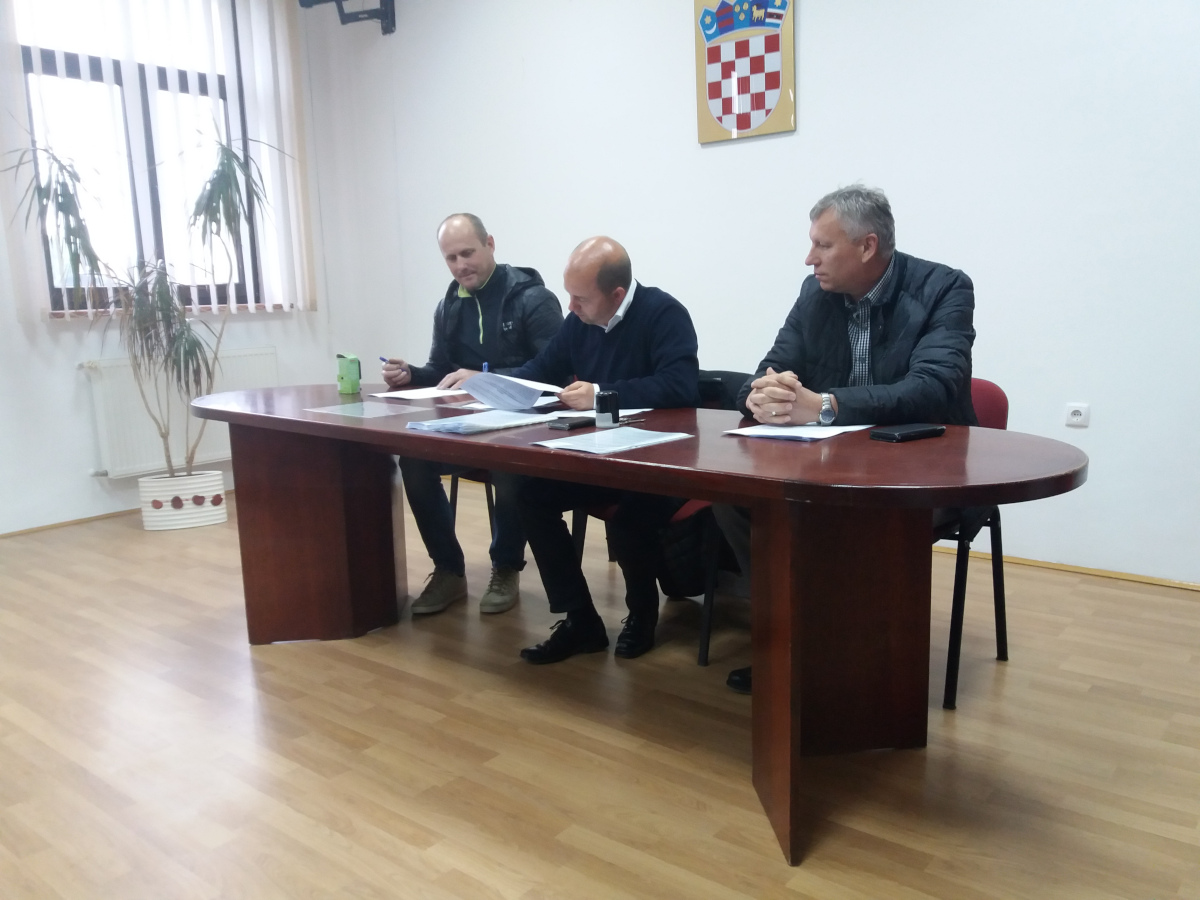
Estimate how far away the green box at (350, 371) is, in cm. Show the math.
Edge pixels: (348, 354), (350, 394)
True span ~ 14.0 cm
Span in pixels = sqrt((350 - 348)**2 + (394 - 354)**2) = 40 px
Focal length ~ 970 px
Depth = focal length * true span / span in pixels = 970 * 14.0 / 40 = 339.5 cm
